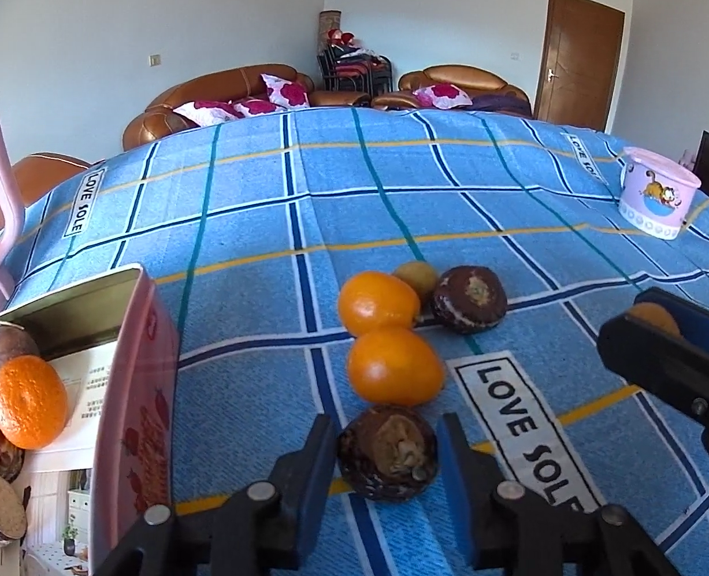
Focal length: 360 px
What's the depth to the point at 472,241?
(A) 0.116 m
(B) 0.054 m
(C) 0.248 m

C

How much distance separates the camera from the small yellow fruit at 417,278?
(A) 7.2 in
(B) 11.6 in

A

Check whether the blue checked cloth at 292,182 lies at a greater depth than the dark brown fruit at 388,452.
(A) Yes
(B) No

A

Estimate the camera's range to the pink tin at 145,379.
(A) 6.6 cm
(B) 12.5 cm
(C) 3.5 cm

B

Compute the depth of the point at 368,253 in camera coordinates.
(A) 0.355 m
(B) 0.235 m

B

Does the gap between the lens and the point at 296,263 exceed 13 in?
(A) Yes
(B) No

B

